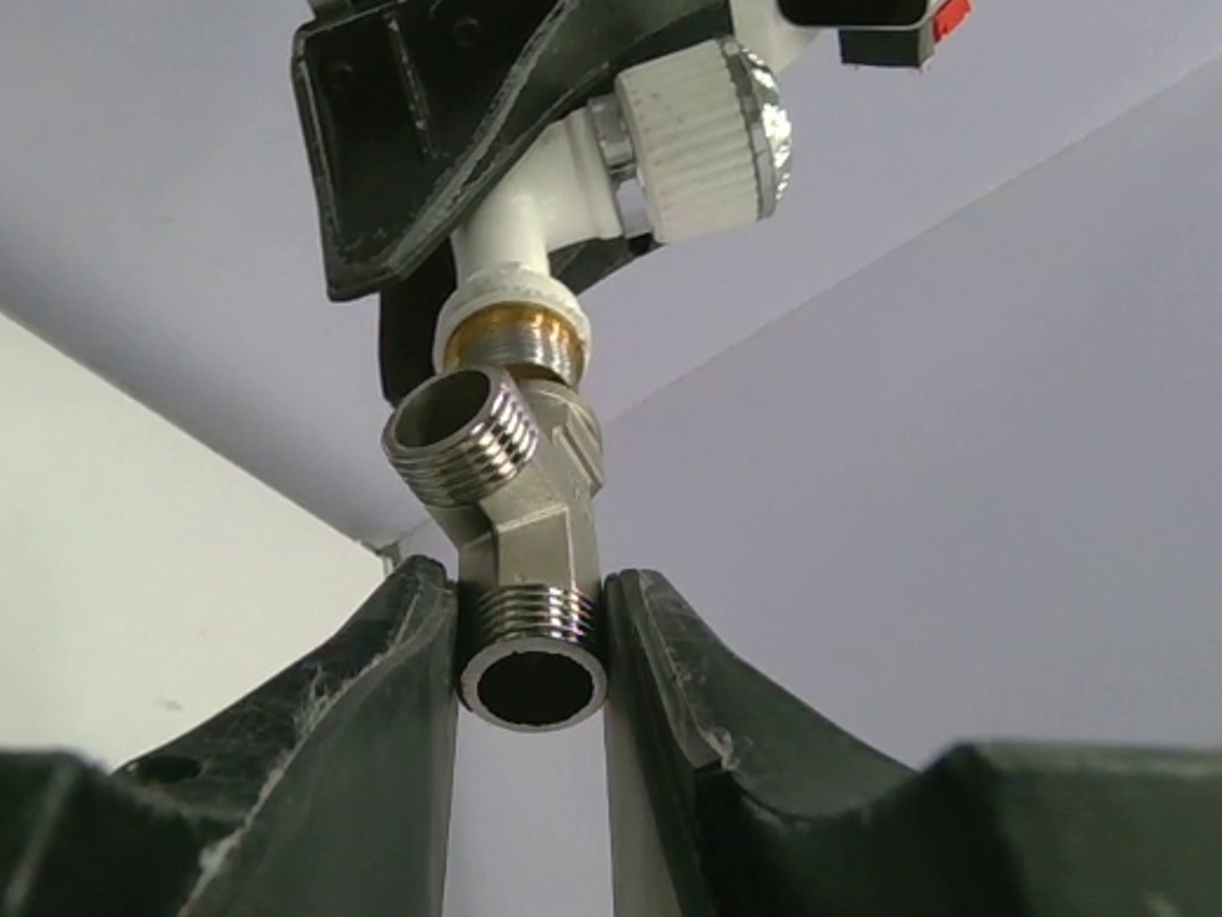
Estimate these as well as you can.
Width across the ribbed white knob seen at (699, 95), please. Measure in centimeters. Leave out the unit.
3.2
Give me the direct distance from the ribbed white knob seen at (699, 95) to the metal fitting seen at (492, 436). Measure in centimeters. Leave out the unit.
9.8
